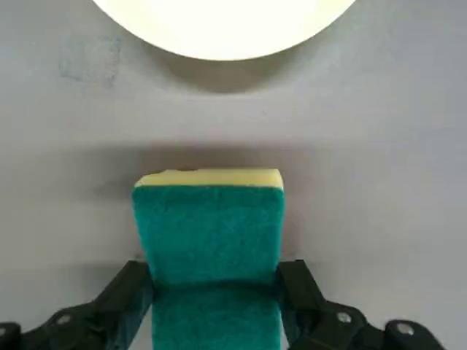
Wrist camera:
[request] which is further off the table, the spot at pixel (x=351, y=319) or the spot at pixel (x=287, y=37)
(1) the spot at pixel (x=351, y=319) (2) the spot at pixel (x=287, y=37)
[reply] 1
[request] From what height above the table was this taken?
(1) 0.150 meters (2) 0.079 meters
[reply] 1
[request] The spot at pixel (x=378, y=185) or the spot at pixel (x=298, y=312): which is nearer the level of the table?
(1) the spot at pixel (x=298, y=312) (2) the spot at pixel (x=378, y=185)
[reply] 2
